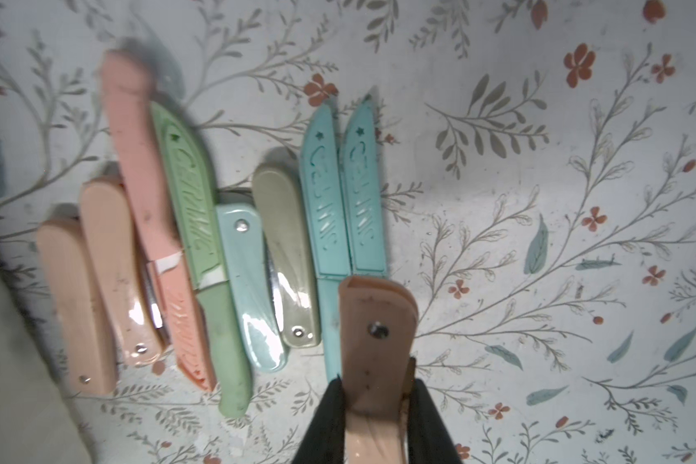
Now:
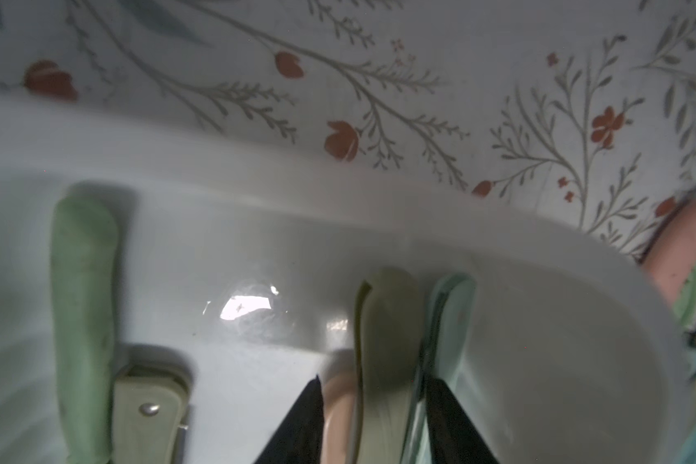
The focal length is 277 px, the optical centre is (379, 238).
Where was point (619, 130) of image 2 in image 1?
out of view
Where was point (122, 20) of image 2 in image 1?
out of view
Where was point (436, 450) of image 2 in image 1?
on the gripper
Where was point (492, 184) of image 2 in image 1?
out of view
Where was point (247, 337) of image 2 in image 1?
out of view
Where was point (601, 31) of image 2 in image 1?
out of view
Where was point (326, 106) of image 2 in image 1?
out of view
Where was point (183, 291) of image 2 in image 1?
out of view
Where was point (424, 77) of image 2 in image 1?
out of view
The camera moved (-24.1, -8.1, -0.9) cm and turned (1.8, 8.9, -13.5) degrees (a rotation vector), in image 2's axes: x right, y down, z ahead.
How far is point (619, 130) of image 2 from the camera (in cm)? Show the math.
Same point in image 1: out of view, so can't triangulate
Depth by eye ≈ 10.2 cm
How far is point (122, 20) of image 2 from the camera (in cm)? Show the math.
Same point in image 1: out of view, so can't triangulate
Depth by eye ≈ 7.1 cm
